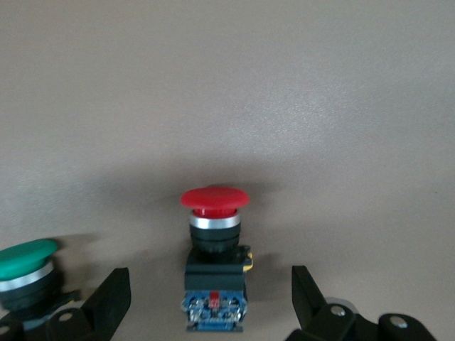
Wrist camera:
Would the green-capped button @ 21,259 survive a crop that discards everything to the left of the gripper?
Answer: no
Suppose the red button @ 210,202 and the green-capped button @ 21,259 swapped positions. From the camera's view, which side of the red button @ 210,202 would the green-capped button @ 21,259 sit on, right or left?
Answer: right
Suppose the photo is turned upside down. Does the red button @ 210,202 end up nearer the bottom than the green-capped button @ 21,259?
Answer: yes
